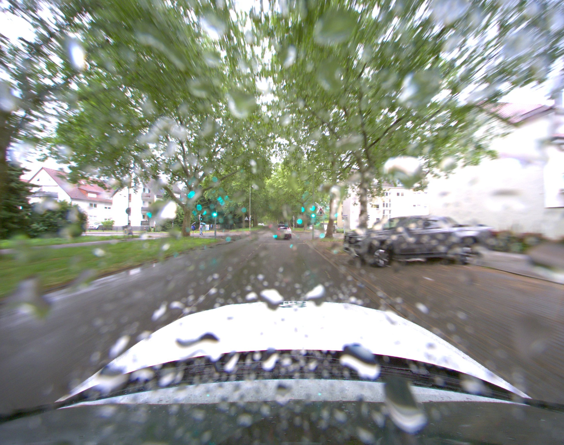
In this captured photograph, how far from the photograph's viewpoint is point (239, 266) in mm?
7649

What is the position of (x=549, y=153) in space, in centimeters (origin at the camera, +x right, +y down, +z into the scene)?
(1740, -444, 1395)

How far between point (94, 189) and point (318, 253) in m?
65.2

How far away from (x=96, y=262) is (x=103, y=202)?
5812 centimetres

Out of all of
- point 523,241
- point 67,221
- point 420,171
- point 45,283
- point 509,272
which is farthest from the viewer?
point 67,221

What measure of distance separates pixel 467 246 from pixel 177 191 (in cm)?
5471

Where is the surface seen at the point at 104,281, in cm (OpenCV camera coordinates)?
(-583, 193, 677)

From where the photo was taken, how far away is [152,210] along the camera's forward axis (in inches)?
1682

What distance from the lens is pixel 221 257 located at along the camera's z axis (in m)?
9.97

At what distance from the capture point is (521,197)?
1527 centimetres

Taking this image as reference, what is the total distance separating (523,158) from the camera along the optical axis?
15.2 metres

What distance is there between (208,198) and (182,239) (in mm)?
35465

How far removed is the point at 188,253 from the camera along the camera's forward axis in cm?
1139

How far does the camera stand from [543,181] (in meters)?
14.1

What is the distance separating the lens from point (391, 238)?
7.30 m

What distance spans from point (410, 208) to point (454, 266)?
4537 cm

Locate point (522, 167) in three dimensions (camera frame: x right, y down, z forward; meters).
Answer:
(17.04, -3.82, 15.17)

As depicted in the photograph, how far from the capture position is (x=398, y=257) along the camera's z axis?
24.2 ft

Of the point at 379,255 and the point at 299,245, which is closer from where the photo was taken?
the point at 379,255

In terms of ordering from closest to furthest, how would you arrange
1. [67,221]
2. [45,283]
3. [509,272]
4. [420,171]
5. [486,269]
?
[45,283], [509,272], [486,269], [420,171], [67,221]

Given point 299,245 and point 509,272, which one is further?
point 299,245

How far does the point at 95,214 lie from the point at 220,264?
196 ft
